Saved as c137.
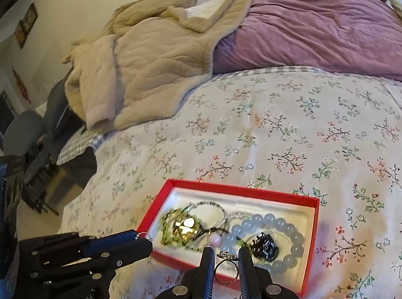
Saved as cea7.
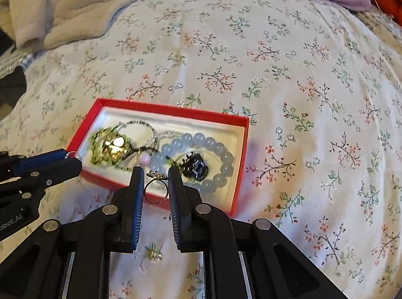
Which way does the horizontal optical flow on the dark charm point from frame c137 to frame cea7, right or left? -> Left
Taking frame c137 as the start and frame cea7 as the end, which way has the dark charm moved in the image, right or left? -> Left
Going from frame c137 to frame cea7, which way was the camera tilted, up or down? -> Down
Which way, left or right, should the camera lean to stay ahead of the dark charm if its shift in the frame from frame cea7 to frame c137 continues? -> Right
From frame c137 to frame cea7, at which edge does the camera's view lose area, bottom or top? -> Top
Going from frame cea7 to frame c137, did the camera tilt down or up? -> Up
